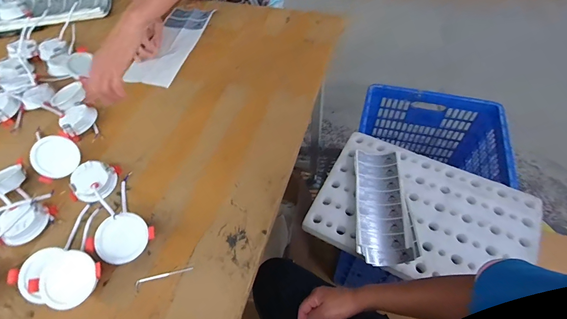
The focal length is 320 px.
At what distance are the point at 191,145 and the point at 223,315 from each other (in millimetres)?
306

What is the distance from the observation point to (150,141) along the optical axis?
0.614 meters

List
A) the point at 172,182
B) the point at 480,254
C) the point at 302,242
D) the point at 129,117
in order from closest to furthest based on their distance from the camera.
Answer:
the point at 172,182, the point at 129,117, the point at 480,254, the point at 302,242

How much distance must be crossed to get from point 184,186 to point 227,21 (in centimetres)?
47.2

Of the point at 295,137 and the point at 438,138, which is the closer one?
the point at 295,137

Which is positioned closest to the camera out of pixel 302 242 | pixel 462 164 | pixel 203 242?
pixel 203 242

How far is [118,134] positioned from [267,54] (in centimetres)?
36.3

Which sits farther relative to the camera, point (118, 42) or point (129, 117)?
point (129, 117)

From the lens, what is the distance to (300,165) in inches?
52.59

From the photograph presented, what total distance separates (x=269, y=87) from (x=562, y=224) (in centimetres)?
137.3

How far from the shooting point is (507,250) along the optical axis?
797mm

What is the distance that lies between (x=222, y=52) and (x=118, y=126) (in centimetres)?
28.6

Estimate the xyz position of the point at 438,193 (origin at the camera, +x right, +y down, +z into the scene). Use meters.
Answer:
(0.428, 0.093, 0.889)

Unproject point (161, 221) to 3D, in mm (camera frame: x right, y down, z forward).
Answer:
(-198, 100, 522)

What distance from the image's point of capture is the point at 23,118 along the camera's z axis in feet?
2.163

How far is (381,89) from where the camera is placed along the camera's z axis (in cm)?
119.6

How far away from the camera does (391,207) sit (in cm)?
85.6

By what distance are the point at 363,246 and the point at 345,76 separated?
1273mm

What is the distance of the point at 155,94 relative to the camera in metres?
0.674

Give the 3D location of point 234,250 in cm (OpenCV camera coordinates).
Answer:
(-7.4, 13.8, 48.8)

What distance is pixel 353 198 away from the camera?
890 millimetres

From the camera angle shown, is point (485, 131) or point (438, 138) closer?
point (485, 131)

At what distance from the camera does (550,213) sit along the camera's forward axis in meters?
1.328
